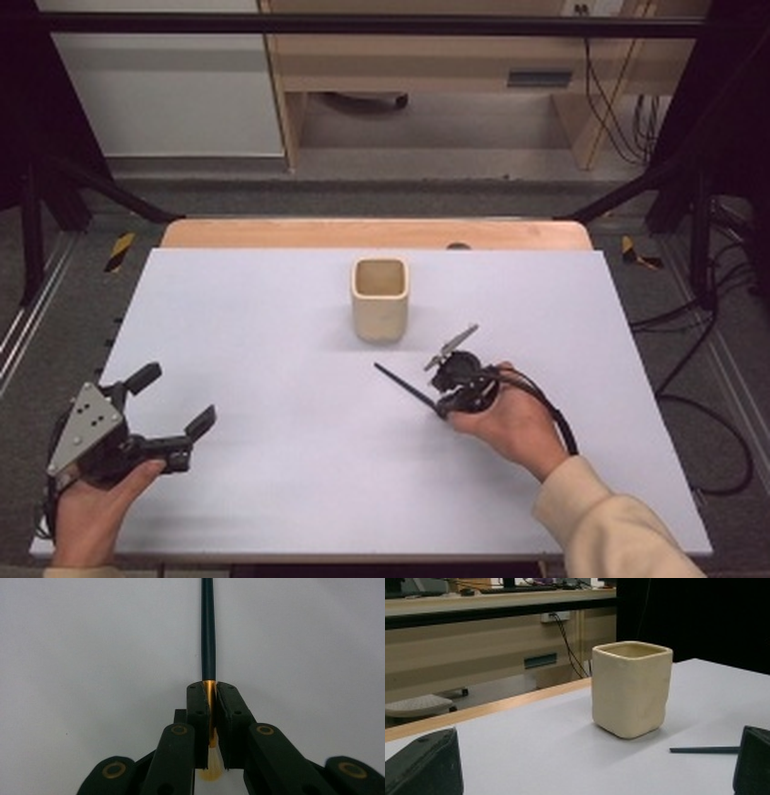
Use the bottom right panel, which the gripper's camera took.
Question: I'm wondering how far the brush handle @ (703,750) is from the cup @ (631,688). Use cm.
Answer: ~11.3 centimeters

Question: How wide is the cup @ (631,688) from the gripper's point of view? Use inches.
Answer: roughly 3.9 inches

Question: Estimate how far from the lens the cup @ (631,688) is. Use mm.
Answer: It's roughly 336 millimeters from the lens.

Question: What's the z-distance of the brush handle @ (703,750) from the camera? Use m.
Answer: About 0.343 meters from the camera.

